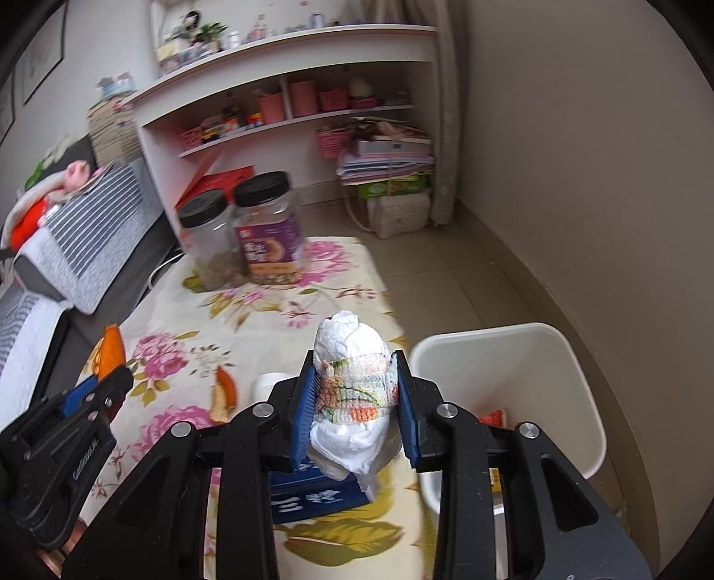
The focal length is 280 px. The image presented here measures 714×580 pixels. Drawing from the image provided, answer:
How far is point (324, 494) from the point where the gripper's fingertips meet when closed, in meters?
0.155

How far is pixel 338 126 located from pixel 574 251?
998 millimetres

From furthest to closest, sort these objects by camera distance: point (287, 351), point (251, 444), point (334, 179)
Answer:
point (334, 179) > point (287, 351) > point (251, 444)

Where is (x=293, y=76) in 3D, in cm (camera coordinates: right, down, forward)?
(-25.5, -85.7, 82.8)

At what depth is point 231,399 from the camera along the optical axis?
285 millimetres

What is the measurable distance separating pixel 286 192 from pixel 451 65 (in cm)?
70.4

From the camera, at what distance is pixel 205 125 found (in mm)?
844

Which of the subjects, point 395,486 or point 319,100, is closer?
point 395,486

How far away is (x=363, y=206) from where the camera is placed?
39.42 inches

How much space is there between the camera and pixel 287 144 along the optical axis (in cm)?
110.3

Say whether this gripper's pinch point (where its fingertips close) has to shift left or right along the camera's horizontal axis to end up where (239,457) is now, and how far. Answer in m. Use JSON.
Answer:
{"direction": "left", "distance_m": 0.030}

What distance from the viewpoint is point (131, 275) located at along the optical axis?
79.5cm

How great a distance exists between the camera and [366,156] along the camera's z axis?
0.834m

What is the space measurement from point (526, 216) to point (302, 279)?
61.5cm

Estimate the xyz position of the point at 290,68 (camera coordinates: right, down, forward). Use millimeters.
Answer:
(-193, -642, 583)

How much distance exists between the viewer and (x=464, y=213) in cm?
96.9

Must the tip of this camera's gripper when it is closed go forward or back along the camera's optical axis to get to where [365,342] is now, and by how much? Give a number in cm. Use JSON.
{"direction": "back", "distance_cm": 2.9}

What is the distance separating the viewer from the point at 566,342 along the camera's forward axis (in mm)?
287

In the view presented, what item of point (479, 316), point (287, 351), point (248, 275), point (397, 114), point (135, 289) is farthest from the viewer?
point (397, 114)

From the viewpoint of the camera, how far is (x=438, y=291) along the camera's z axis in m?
0.771

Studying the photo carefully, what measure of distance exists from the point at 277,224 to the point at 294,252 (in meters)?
0.057

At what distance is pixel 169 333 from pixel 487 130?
3.239 feet

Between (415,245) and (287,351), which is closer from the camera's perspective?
(287,351)

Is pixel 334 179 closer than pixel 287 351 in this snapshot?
No

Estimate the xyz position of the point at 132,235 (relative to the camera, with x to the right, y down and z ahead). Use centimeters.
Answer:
(-88.1, -21.6, 79.1)

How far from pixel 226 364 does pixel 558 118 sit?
79.5 cm

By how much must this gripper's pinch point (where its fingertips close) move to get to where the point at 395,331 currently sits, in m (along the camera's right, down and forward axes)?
(0.049, 0.018, 0.231)
